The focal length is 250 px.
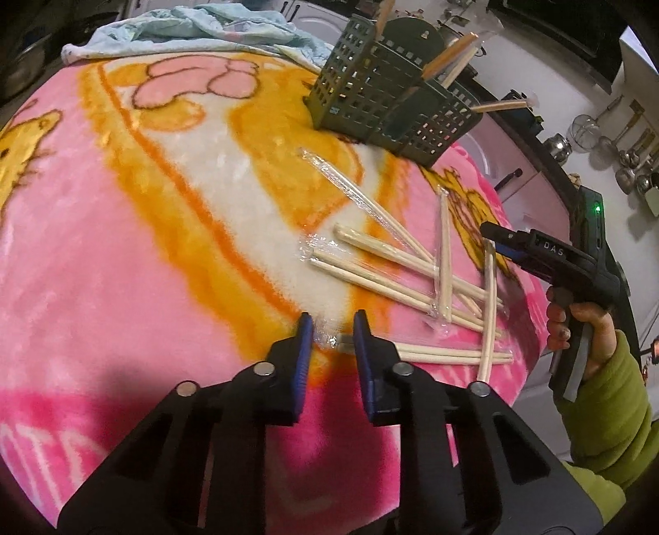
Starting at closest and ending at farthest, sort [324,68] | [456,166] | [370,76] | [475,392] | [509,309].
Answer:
[475,392], [370,76], [324,68], [509,309], [456,166]

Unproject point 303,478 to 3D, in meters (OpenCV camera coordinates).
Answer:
(-0.011, 0.095, 0.080)

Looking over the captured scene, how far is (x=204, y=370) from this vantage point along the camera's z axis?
8.8cm

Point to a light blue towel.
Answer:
(197, 24)

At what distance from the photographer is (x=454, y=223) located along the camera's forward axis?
26.7 cm

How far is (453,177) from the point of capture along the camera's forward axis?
0.356 metres

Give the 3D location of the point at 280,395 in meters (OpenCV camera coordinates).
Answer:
(-0.015, 0.040, 0.069)

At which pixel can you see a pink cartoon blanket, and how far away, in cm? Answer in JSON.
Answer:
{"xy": [123, 268], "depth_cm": 8.9}

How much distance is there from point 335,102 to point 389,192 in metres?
0.100

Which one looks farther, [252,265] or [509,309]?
[509,309]

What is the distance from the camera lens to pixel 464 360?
156 mm

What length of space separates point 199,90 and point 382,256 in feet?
0.742

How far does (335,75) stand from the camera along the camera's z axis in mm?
195

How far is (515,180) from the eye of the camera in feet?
1.593

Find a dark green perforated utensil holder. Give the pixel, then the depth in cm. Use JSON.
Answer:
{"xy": [387, 107], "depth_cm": 21.7}

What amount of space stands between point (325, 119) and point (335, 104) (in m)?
0.019

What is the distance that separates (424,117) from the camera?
0.232m

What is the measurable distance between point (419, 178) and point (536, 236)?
0.153 meters

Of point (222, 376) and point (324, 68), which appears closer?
point (222, 376)

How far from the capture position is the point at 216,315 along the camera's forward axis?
0.103m
